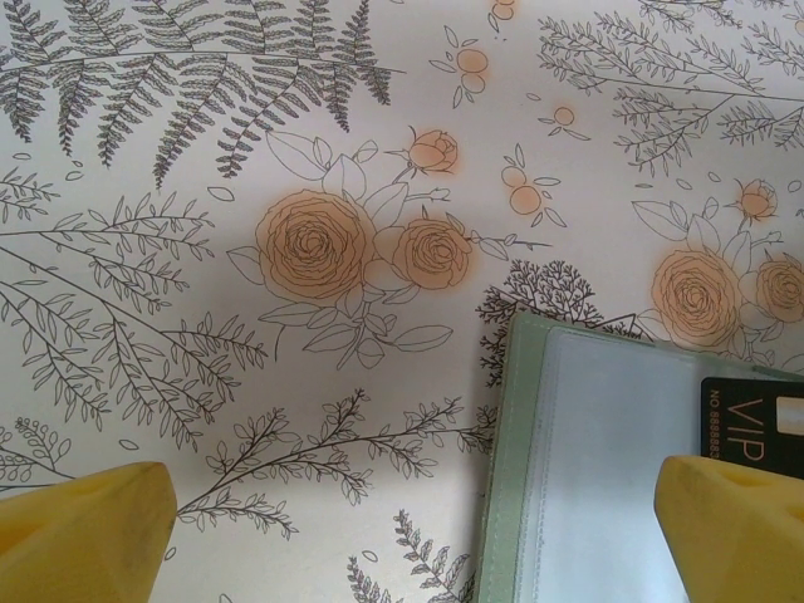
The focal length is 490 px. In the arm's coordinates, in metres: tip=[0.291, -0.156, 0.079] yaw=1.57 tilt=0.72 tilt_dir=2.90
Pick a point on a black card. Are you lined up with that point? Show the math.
Black card: pixel (754, 408)
Where the gripper would land if lowered straight down: (373, 459)
Error right in the image ≈ 0.123 m
Error up in the image ≈ 0.014 m
Image right, in the arm's axes = (cos(yaw), sin(yaw)) = (cos(1.57), sin(1.57)) = (0.001, 1.000)
Image up, in the arm's axes = (-sin(yaw), cos(yaw)) = (-1.000, 0.001)
Move = error right × image right + error up × image up = 0.123 × (0.001, 1.000) + 0.014 × (-1.000, 0.001) = (-0.014, 0.123) m
New position = tip + move = (0.291, -0.156) + (-0.014, 0.123) = (0.277, -0.033) m
Length of the move = √((-0.014)² + 0.123²) = 0.124 m
Lined up (within 0.02 m)? 0.124 ≥ 0.02, so no
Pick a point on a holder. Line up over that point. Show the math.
Holder: pixel (591, 478)
Where the gripper would land if lowered straight down: (373, 459)
Error right in the image ≈ 0.074 m
Error up in the image ≈ -0.008 m
Image right, in the arm's axes = (cos(yaw), sin(yaw)) = (cos(1.57), sin(1.57)) = (0.001, 1.000)
Image up, in the arm's axes = (-sin(yaw), cos(yaw)) = (-1.000, 0.001)
Move = error right × image right + error up × image up = 0.074 × (0.001, 1.000) + (-0.008) × (-1.000, 0.001) = (0.008, 0.074) m
New position = tip + move = (0.291, -0.156) + (0.008, 0.074) = (0.299, -0.082) m
Length of the move = √(0.008² + 0.074²) = 0.074 m
Lined up to begin with (within 0.02 m)? 0.074 ≥ 0.02, so no
